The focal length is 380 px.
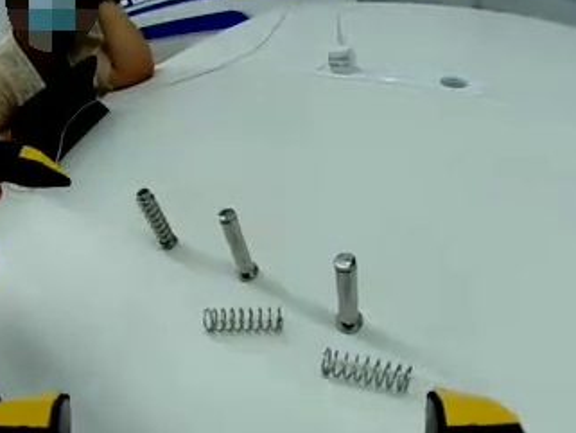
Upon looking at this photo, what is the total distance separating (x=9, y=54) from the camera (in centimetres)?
53.8

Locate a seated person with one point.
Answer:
[56, 47]

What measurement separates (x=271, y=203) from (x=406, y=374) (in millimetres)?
194

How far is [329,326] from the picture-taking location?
0.755ft

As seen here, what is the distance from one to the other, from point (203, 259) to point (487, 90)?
418mm

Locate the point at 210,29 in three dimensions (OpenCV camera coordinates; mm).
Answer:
(-623, -1590, 2884)

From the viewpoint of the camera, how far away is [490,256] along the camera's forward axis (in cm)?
24.5

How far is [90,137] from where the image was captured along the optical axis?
1.889ft

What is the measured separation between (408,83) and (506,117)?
6.02 inches

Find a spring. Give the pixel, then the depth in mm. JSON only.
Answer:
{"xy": [155, 218], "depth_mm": 293}

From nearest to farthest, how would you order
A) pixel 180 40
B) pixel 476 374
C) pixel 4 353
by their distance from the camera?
pixel 476 374 < pixel 4 353 < pixel 180 40

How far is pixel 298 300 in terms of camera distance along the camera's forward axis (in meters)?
0.250

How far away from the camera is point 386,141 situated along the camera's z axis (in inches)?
14.96

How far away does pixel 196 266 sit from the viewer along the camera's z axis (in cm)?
29.2

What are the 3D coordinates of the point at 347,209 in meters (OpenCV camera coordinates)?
(0.049, -0.006, 0.312)

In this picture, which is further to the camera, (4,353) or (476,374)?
(4,353)

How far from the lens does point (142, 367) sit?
0.225 metres

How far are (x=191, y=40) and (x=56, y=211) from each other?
3.163m

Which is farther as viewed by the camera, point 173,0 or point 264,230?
point 173,0
